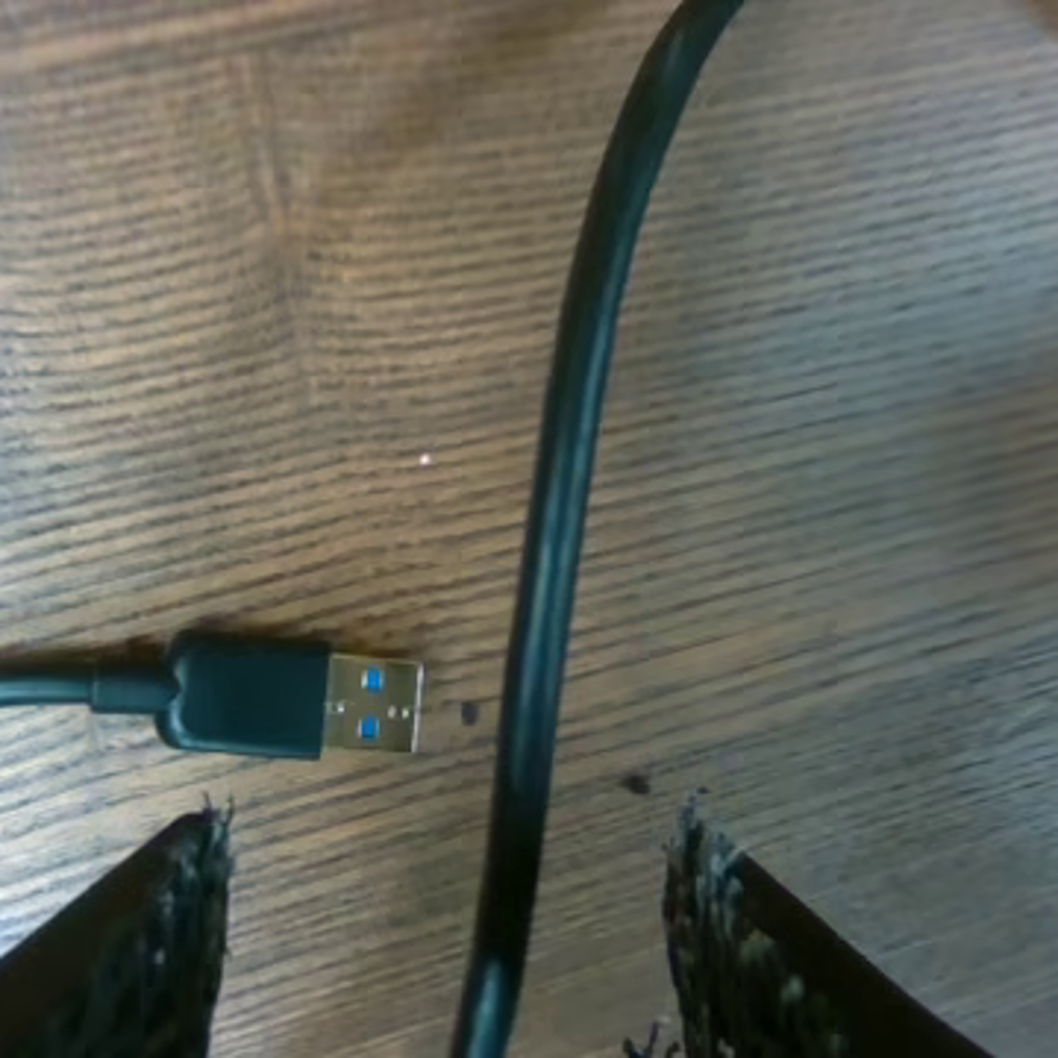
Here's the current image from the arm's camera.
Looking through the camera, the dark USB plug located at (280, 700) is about 12 cm away.
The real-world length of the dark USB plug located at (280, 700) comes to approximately 3 cm.
